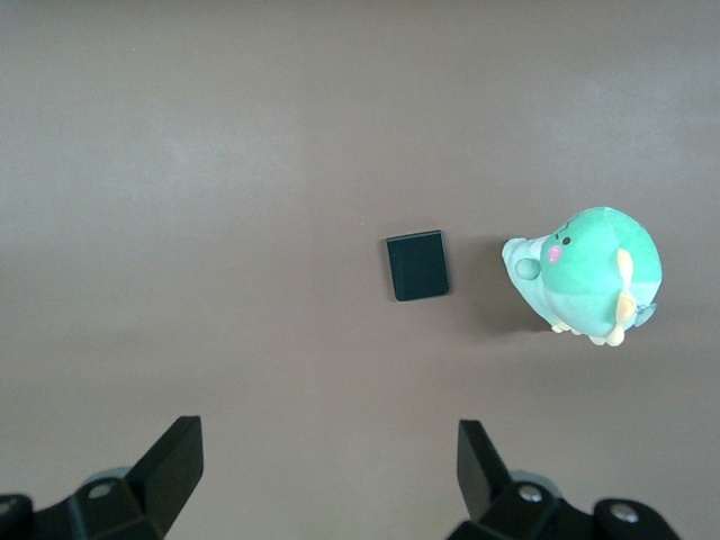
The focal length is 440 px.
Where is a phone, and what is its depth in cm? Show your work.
Pixel: (417, 266)
Endpoints: (413, 234), (424, 299)
Apparent span = √((424 - 413)² + (299 - 234)²) = 66 px
Real span ≈ 8.6 cm
Distance = focal length · real span / apparent span = 440 · 8.6 / 66 = 57.3 cm
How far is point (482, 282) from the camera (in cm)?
57.7
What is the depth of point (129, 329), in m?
0.609
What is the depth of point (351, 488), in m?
0.626
